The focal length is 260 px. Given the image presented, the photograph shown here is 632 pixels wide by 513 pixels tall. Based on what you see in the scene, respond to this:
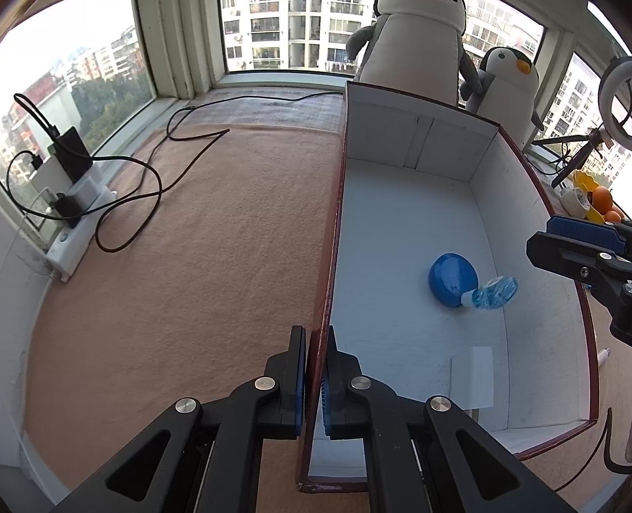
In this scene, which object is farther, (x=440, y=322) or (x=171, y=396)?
(x=440, y=322)

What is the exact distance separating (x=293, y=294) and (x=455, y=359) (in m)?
0.143

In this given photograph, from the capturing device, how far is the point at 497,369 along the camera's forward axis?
173 mm

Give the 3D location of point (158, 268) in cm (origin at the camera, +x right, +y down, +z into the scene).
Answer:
(-15.0, 1.0, 21.1)

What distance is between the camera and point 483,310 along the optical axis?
7.98 inches

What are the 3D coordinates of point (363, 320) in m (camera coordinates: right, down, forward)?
(0.038, 0.050, 0.195)

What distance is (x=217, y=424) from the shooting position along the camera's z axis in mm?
61

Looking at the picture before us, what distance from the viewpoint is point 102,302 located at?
186mm

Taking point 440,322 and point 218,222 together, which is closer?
point 440,322

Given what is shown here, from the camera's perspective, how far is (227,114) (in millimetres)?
369

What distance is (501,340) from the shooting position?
187 mm

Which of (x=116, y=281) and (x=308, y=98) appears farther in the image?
(x=308, y=98)

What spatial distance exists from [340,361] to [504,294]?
13.5 cm

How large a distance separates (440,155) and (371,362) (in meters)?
0.253

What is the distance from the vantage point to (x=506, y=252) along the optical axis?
0.693 ft

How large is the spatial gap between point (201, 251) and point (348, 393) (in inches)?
7.72

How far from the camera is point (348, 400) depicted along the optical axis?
0.073 meters
